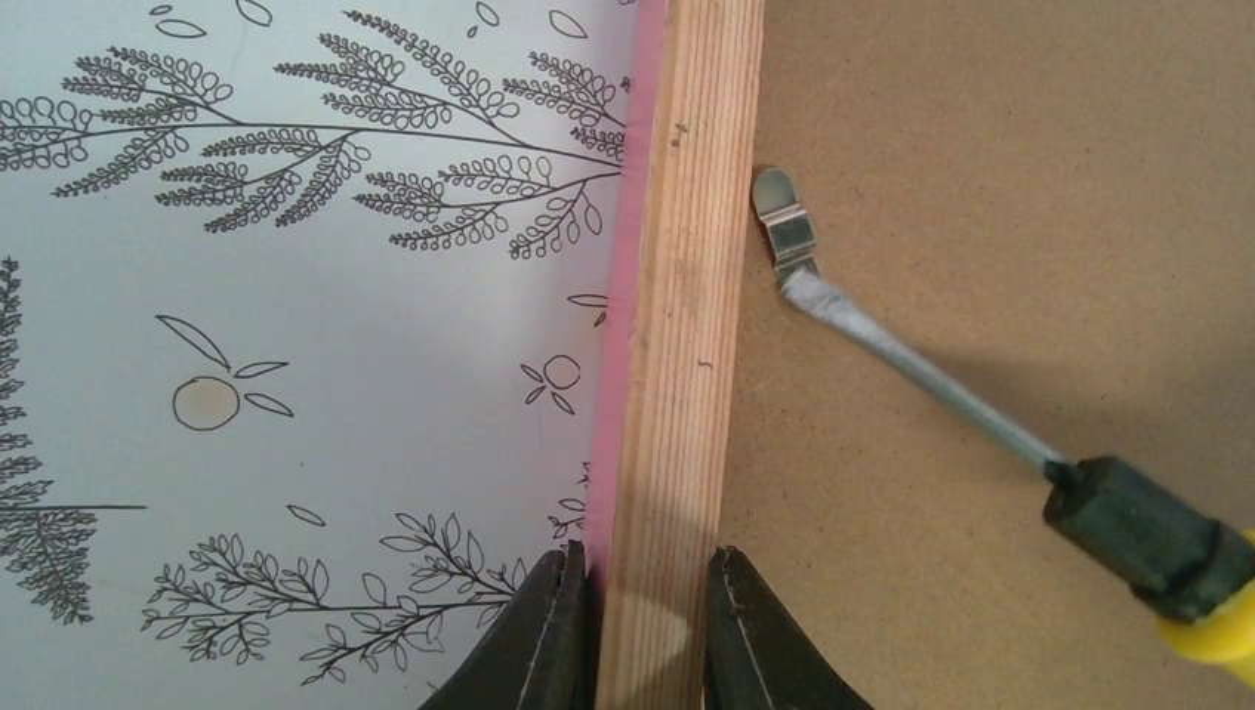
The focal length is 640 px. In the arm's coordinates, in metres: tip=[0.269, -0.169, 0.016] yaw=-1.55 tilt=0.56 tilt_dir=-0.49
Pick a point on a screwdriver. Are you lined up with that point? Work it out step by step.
Screwdriver: pixel (1178, 555)
Going straight down, the gripper lands at: (642, 584)
Error right in the picture ≈ 0.058 m
Error up in the picture ≈ 0.009 m
Picture right, in the arm's axes = (cos(yaw), sin(yaw)) = (cos(-1.55), sin(-1.55)) = (0.021, -1.000)
Picture up, in the arm's axes = (-sin(yaw), cos(yaw)) = (1.000, 0.021)
Move = error right × picture right + error up × picture up = 0.058 × (0.021, -1.000) + 0.009 × (1.000, 0.021) = (0.010, -0.058) m
New position = tip + move = (0.269, -0.169) + (0.010, -0.058) = (0.279, -0.227) m
Distance to move = √(0.010² + (-0.058)²) = 0.059 m
Lined up (within 0.02 m)? 0.059 ≥ 0.02, so no
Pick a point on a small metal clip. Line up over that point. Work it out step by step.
Small metal clip: pixel (782, 215)
Going straight down, the gripper lands at: (642, 584)
Error right in the picture ≈ 0.024 m
Error up in the picture ≈ 0.057 m
Picture right, in the arm's axes = (cos(yaw), sin(yaw)) = (cos(-1.55), sin(-1.55)) = (0.021, -1.000)
Picture up, in the arm's axes = (-sin(yaw), cos(yaw)) = (1.000, 0.021)
Move = error right × picture right + error up × picture up = 0.024 × (0.021, -1.000) + 0.057 × (1.000, 0.021) = (0.058, -0.023) m
New position = tip + move = (0.269, -0.169) + (0.058, -0.023) = (0.327, -0.192) m
Distance to move = √(0.058² + (-0.023)²) = 0.062 m
Already lined up (within 0.02 m)? 0.062 ≥ 0.02, so no
